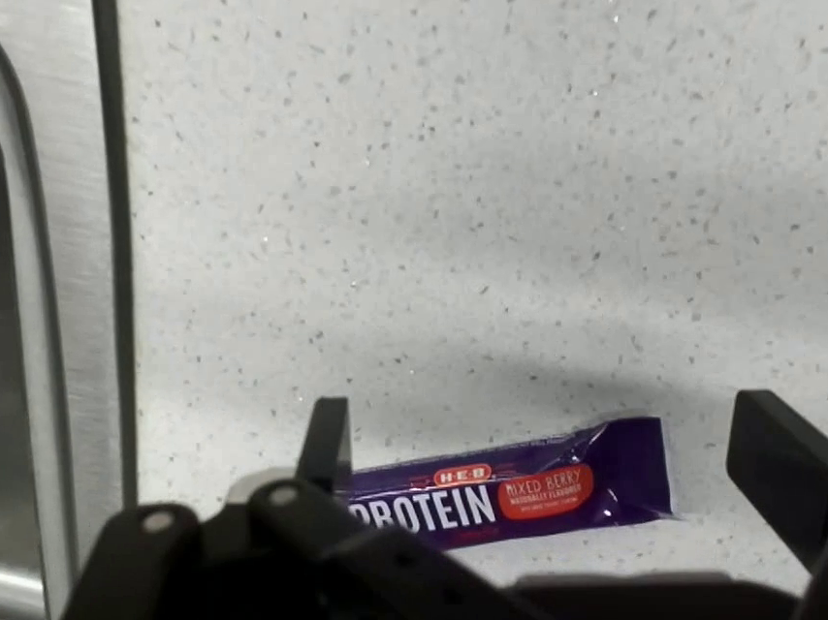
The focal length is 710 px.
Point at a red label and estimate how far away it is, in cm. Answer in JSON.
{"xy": [544, 495], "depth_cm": 26.3}
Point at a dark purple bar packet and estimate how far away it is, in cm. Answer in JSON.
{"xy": [579, 480], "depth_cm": 26.0}
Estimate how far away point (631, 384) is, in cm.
25.9
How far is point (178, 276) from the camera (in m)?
0.265
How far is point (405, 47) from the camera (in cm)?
22.0
